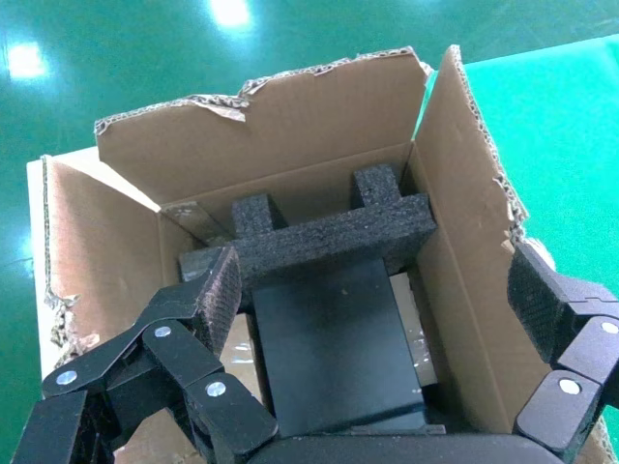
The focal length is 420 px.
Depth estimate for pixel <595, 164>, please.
455 mm
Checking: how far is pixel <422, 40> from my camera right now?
514 mm
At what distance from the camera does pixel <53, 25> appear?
558 mm
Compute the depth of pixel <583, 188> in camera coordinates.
451 mm
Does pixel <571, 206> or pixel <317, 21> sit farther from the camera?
pixel <317, 21>
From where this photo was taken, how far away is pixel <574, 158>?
458 mm
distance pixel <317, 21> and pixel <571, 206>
378 mm
